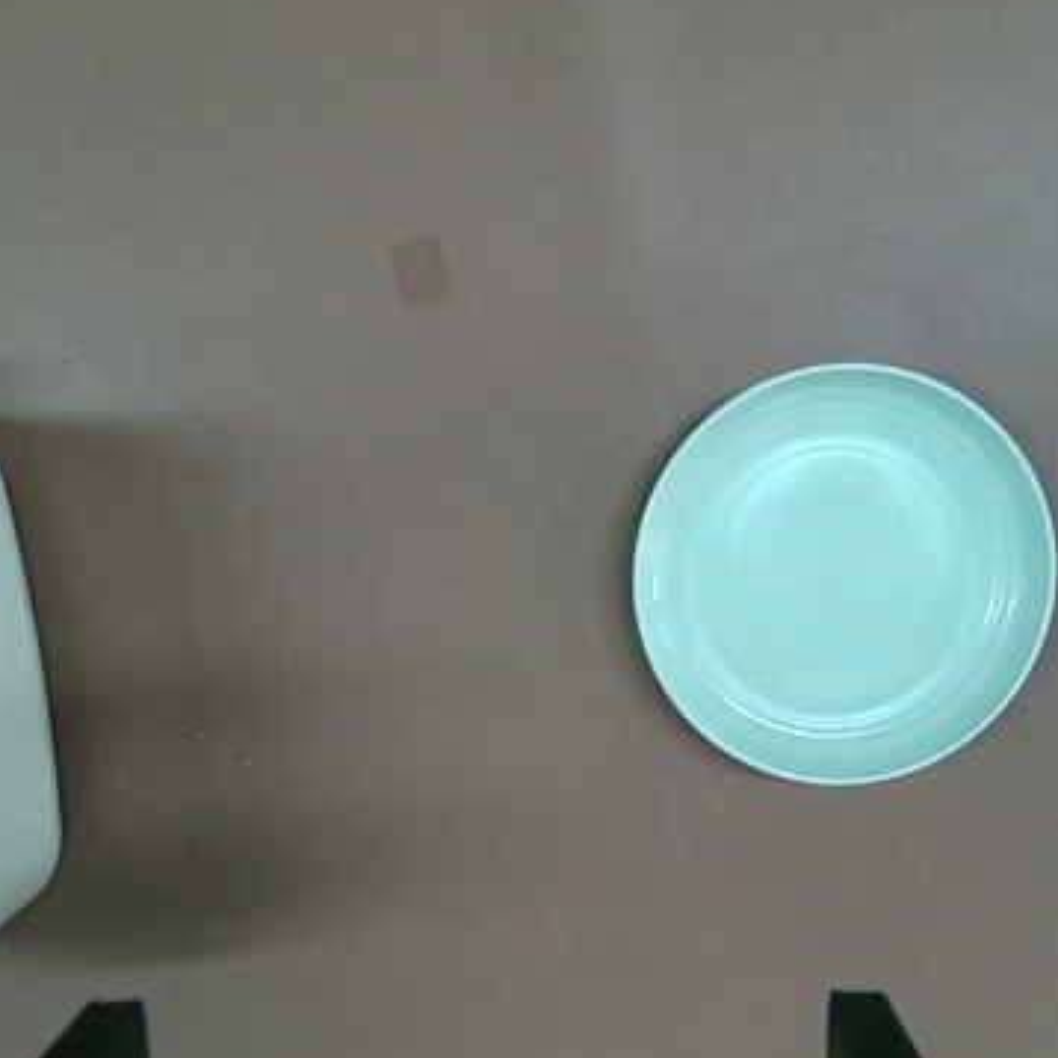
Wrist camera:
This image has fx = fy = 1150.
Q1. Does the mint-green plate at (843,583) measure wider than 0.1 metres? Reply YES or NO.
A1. YES

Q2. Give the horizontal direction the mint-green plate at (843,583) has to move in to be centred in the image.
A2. left

